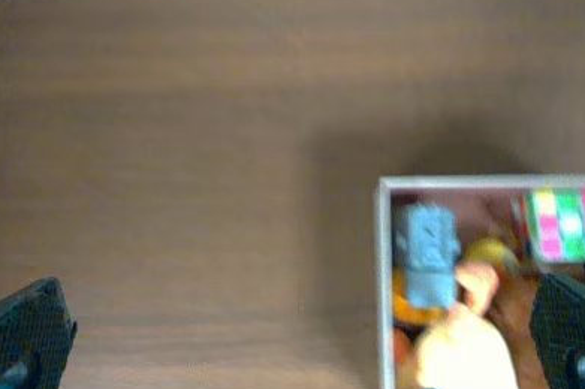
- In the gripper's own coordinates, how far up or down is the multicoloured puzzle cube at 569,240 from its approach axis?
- Go 186 mm down.
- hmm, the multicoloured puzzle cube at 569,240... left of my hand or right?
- Going by the photo, right.
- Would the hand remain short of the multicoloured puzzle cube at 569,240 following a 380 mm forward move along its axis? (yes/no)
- No.
